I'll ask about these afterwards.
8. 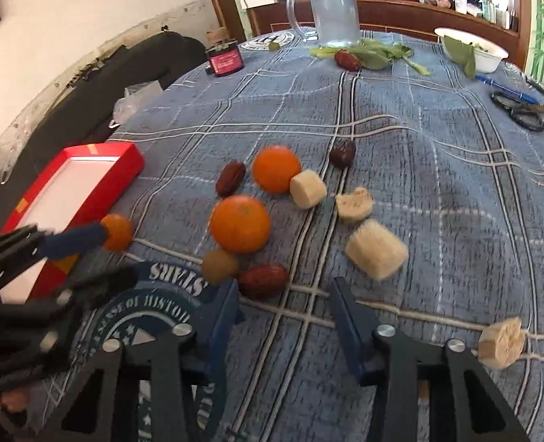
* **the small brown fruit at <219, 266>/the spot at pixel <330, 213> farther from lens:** the spot at pixel <330, 213>
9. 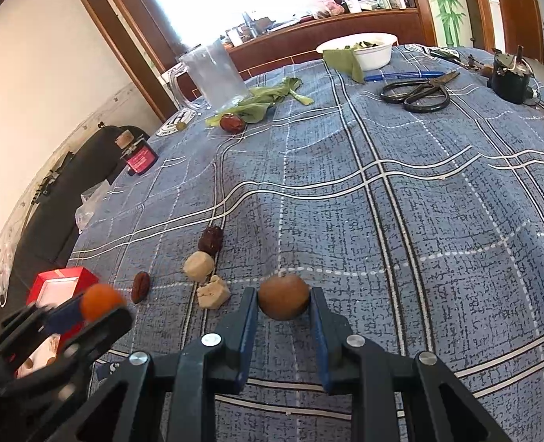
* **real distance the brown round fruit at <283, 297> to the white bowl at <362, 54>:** 373 millimetres
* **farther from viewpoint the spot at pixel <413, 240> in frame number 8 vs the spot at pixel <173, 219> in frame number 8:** the spot at pixel <173, 219> in frame number 8
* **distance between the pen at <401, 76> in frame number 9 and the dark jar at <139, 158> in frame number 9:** 469 millimetres
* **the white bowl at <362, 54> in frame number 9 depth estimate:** 291 millimetres
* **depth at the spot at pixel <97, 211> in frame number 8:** 194 millimetres
